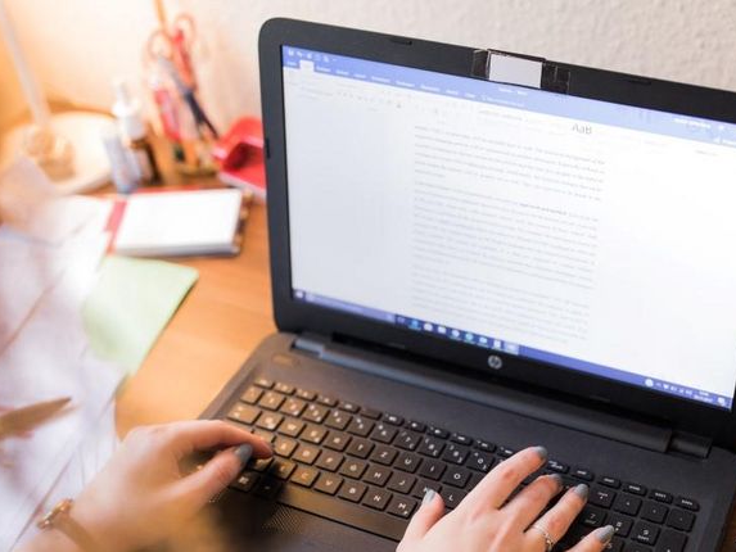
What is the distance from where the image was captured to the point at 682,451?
2.70ft

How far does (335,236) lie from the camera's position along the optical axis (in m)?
0.90

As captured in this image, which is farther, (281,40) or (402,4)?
(402,4)

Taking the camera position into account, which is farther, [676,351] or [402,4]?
[402,4]

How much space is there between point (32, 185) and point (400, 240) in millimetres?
404

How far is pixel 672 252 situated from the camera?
0.77 m

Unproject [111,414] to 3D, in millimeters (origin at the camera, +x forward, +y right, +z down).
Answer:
(946, -248, 133)

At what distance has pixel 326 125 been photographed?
0.85 m

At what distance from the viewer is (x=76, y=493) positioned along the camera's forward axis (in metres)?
0.86

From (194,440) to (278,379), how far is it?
128 mm

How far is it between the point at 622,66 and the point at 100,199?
25.4 inches

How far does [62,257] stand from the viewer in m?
1.13

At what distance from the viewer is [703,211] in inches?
29.3

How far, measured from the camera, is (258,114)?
1.29 m

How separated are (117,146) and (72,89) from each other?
26 centimetres

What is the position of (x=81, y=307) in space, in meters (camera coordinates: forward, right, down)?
(1.07, -0.31, 0.03)

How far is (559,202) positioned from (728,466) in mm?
263

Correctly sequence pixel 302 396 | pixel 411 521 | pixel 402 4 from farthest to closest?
pixel 402 4 → pixel 302 396 → pixel 411 521

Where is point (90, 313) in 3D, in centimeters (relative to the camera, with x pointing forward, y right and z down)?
(106, -30, 4)

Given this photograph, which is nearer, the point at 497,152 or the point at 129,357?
the point at 497,152

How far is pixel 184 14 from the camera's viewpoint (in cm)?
124

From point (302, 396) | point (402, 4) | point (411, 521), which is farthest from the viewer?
point (402, 4)

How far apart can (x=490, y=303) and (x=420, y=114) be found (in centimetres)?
18
